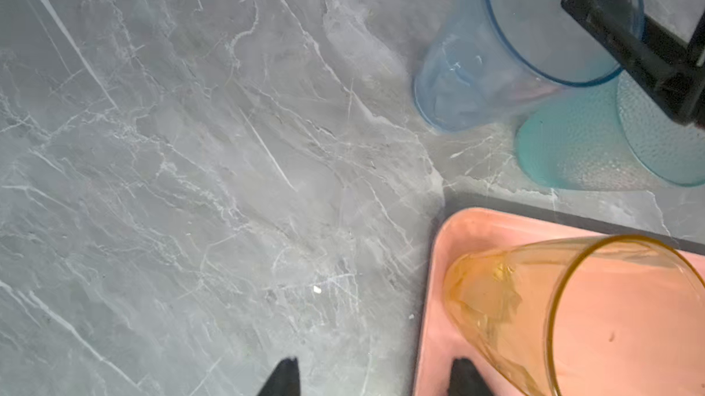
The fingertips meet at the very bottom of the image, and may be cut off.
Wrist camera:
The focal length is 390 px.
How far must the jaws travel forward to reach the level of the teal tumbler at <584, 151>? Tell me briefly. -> Roughly 5.8 inches ahead of the tips.
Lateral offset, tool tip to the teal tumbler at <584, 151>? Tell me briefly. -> Roughly 5.0 inches right for the teal tumbler at <584, 151>.
